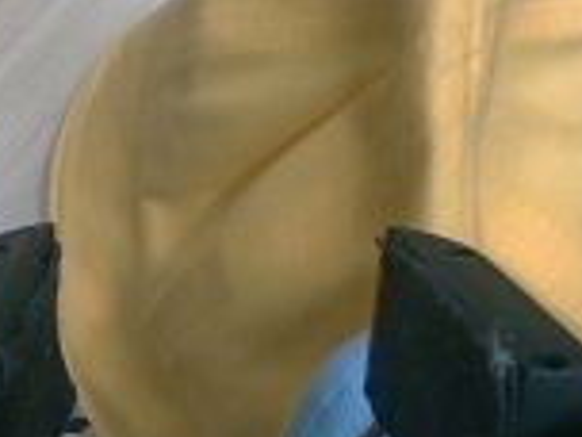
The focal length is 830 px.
Input: How far from the camera would you say the point at 541,224 is in meters?
Output: 0.180m
Input: The point at 580,404 is how far from the camera in meters?
Output: 0.077m
Input: the point at 281,270 further from lens than the point at 518,346
Return a boolean.
Output: True
Input: What's the range from the camera to the point at 549,412 in meters?
Output: 0.077m
Input: What's the camera depth reading for the point at 269,396 in meters?
Output: 0.186m
Input: How far into the scene is the point at 377,346, counting from the camera in meters?
Output: 0.107m
Input: Find the real distance, not the image one, between the point at 269,396 and the point at 580,404. [meters]
Output: 0.116m
